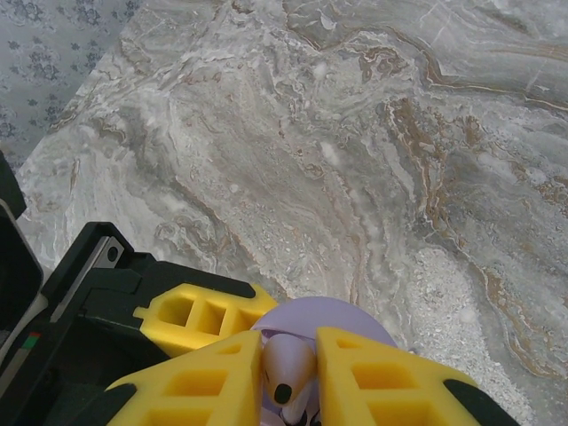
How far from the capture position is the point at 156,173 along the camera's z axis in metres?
0.44

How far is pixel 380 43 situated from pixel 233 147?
207 mm

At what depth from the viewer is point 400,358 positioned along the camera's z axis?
71 millimetres

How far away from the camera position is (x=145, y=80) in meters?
0.51

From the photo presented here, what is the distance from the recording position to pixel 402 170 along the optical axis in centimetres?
33.9

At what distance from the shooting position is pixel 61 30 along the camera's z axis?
0.55 metres

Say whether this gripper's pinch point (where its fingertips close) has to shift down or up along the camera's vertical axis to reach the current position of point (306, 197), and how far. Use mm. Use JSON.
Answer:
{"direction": "up", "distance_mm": 51}

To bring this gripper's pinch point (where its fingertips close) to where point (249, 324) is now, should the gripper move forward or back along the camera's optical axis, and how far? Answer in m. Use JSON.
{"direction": "forward", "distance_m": 0.028}

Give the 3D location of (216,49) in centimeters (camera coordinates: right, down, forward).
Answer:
(-9.5, -22.6, 47.7)

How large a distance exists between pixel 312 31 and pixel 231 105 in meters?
0.14

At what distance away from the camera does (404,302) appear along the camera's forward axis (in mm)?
303

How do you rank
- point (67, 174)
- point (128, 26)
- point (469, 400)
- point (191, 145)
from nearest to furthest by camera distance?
point (469, 400), point (191, 145), point (67, 174), point (128, 26)

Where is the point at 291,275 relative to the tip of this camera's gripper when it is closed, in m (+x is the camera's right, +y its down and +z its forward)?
(0.005, 0.027, 0.250)

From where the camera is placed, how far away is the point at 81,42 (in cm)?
57.8

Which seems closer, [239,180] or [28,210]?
[239,180]

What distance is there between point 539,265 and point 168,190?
1.273 feet

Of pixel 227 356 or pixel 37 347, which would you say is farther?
pixel 37 347

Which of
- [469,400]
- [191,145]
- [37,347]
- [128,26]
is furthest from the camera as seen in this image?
[128,26]

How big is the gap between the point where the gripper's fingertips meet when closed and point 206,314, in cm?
4.0

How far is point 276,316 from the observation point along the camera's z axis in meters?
0.10

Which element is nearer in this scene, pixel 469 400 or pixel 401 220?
pixel 469 400

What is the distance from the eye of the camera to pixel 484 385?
0.27 meters

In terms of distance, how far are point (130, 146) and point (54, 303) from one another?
38.8cm

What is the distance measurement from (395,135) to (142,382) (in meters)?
0.34

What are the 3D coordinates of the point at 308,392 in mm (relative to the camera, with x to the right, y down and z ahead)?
(6, 46, 88)

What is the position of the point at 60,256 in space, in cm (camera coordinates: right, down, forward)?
(-29.7, 5.9, 45.4)

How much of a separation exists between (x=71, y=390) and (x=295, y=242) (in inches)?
9.93
